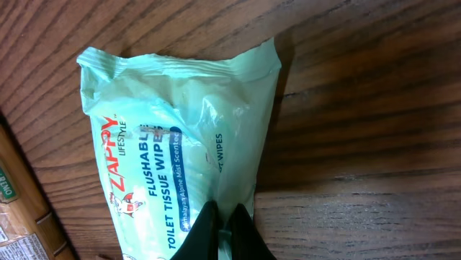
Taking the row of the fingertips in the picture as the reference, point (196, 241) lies below it.
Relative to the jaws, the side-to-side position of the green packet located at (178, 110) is 1.9 centimeters left.
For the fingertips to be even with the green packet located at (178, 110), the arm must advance 1.3 centimeters.
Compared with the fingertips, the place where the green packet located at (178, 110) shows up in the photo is higher.
